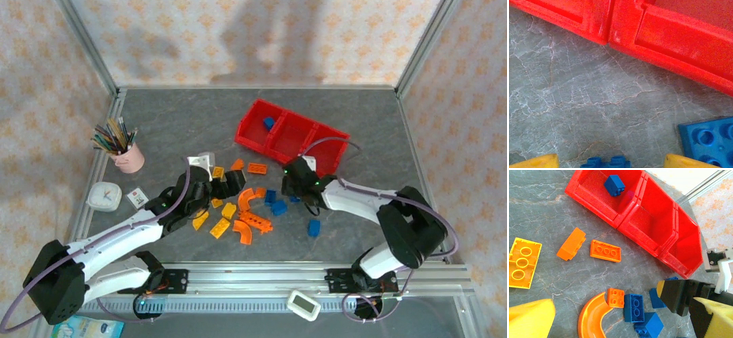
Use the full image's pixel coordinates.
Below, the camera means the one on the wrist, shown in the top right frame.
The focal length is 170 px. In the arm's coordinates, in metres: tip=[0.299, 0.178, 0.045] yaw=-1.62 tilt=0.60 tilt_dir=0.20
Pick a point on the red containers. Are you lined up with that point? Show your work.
Red containers: at (676, 32)
Where the gripper would land if lowered straight down: (613, 160)
Offset right in the picture ≈ 0.034 m
Offset up in the picture ≈ 0.065 m
Picture right, in the arm's axes = (cos(yaw), sin(yaw)) = (cos(-1.62), sin(-1.62)) = (-0.049, -0.999)
Picture up, in the arm's axes = (-sin(yaw), cos(yaw)) = (0.999, -0.049)
Move = offset right · picture right + offset up · picture up = 0.034 · (-0.049, -0.999) + 0.065 · (0.999, -0.049) = (0.063, -0.037) m
Goal = tip + move = (0.299, 0.178) + (0.063, -0.037) = (0.362, 0.141) m
Length of the move = √(0.063² + (-0.037)²) = 0.073 m
Lined up (within 0.02 m)? 0.073 ≥ 0.02, so no
